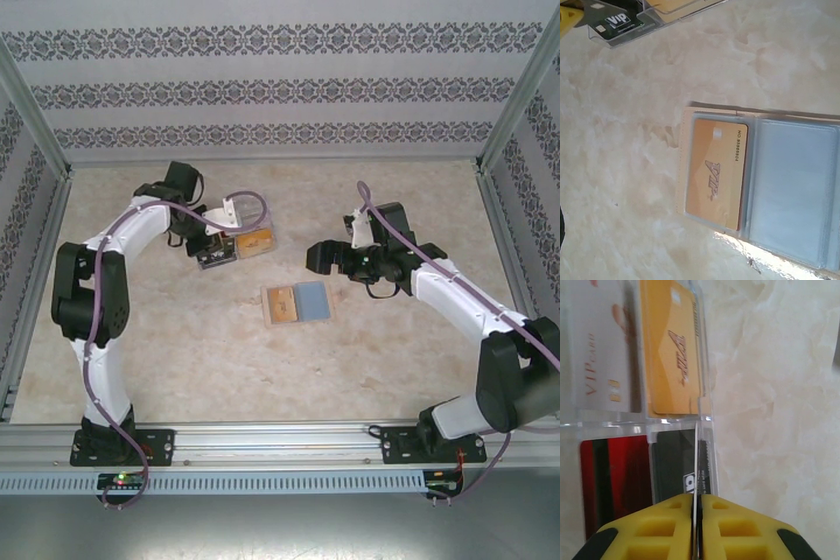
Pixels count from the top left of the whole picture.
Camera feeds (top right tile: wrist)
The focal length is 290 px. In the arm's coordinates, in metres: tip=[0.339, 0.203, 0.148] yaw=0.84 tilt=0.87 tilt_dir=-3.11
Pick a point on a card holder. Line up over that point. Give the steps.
Card holder: at (800, 185)
Going straight down, the gripper lands at: (823, 180)
Offset right in the picture ≈ -0.015 m
Offset up in the picture ≈ -0.006 m
Picture right, in the arm's axes = (cos(yaw), sin(yaw)) = (cos(0.84), sin(0.84)) = (0.667, 0.745)
Picture up, in the arm's axes = (-sin(yaw), cos(yaw)) = (-0.745, 0.667)
Move = offset right × picture right + offset up × picture up = -0.015 × (0.667, 0.745) + (-0.006) × (-0.745, 0.667) = (-0.006, -0.015) m
Target = tip + move = (0.339, 0.203) + (-0.006, -0.015) = (0.333, 0.188) m
Length of the move = √((-0.006)² + (-0.015)²) = 0.016 m
Lined up before the move (within 0.02 m)? 0.016 < 0.02, so yes
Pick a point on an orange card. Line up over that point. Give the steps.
Orange card: at (718, 174)
Going straight down, the gripper lands at: (823, 180)
Offset right in the picture ≈ -0.084 m
Offset up in the picture ≈ 0.000 m
Picture right, in the arm's axes = (cos(yaw), sin(yaw)) = (cos(0.84), sin(0.84)) = (0.667, 0.745)
Picture up, in the arm's axes = (-sin(yaw), cos(yaw)) = (-0.745, 0.667)
Move = offset right × picture right + offset up × picture up = -0.084 × (0.667, 0.745) + 0.000 × (-0.745, 0.667) = (-0.056, -0.063) m
Target = tip + move = (0.339, 0.203) + (-0.056, -0.063) = (0.283, 0.140) m
Length of the move = √((-0.056)² + (-0.063)²) = 0.084 m
Lined up before the move (within 0.02 m)? 0.084 ≥ 0.02, so no
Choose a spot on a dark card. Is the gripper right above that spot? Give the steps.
Dark card: at (617, 20)
Going straight down, the gripper lands at: (823, 180)
Offset right in the picture ≈ -0.201 m
Offset up in the picture ≈ 0.161 m
Picture right, in the arm's axes = (cos(yaw), sin(yaw)) = (cos(0.84), sin(0.84)) = (0.667, 0.745)
Picture up, in the arm's axes = (-sin(yaw), cos(yaw)) = (-0.745, 0.667)
Move = offset right × picture right + offset up × picture up = -0.201 × (0.667, 0.745) + 0.161 × (-0.745, 0.667) = (-0.254, -0.042) m
Target = tip + move = (0.339, 0.203) + (-0.254, -0.042) = (0.085, 0.161) m
Length of the move = √((-0.254)² + (-0.042)²) = 0.257 m
Lined up (within 0.02 m)? 0.257 ≥ 0.02, so no
